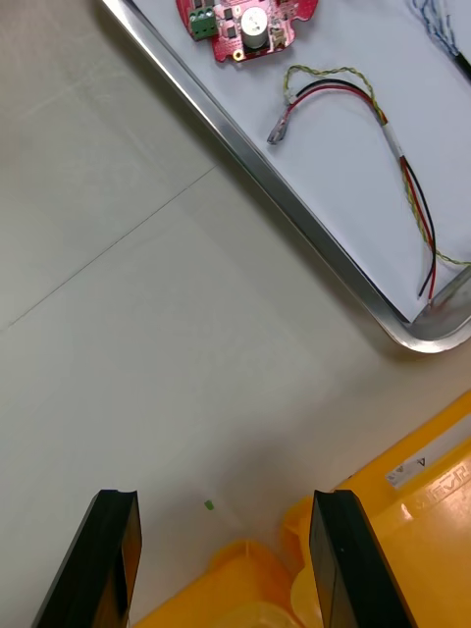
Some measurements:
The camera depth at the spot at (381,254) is 10.6 inches.
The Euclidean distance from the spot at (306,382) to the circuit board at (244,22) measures 9.4 inches.
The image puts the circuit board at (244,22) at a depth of 9.4 inches.
